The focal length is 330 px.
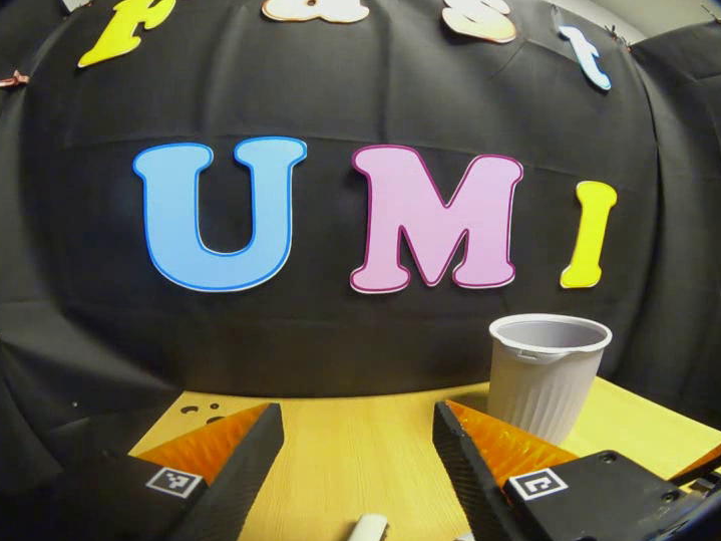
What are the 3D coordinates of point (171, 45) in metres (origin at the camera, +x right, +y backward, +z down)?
(-0.370, -0.395, -0.500)

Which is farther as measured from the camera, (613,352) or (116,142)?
(613,352)

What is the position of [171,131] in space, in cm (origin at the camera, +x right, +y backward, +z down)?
(-32.6, -43.7, -27.0)

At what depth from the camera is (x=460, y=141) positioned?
515 millimetres

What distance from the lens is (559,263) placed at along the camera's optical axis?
1.964ft

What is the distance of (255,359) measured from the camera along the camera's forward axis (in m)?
0.56

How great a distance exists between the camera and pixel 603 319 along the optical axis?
2.113 ft

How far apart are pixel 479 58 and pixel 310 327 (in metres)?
0.70

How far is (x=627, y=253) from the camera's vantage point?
62.1cm

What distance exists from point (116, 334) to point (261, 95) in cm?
58.7

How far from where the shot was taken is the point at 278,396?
607 mm

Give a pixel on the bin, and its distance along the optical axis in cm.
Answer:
(547,376), 38.2 cm

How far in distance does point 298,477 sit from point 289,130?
25.57 inches

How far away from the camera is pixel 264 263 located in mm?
510

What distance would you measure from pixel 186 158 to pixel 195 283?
245 mm

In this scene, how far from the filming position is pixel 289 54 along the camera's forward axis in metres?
0.44
